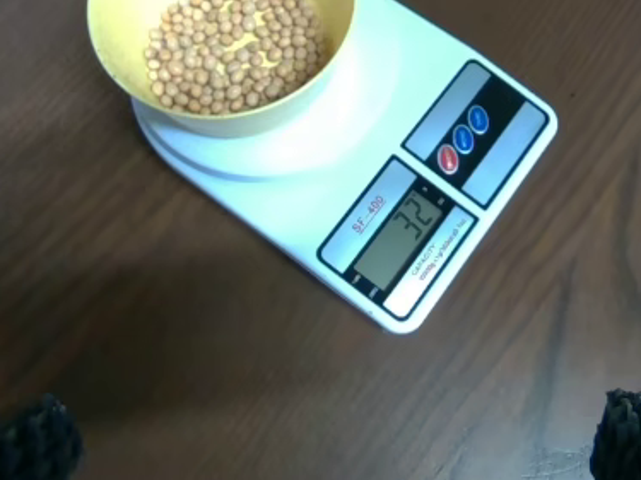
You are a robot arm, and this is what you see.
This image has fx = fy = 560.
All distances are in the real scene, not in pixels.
Can you measure point column 171, row 187 to point column 559, row 82? No need to be exact. ~0.23 metres.
What's the z-distance of point column 171, row 187 from the camera? No need to be exact. ~0.31 metres.
Give me the depth of point column 118, row 55. No need to be exact. ~0.25 metres.
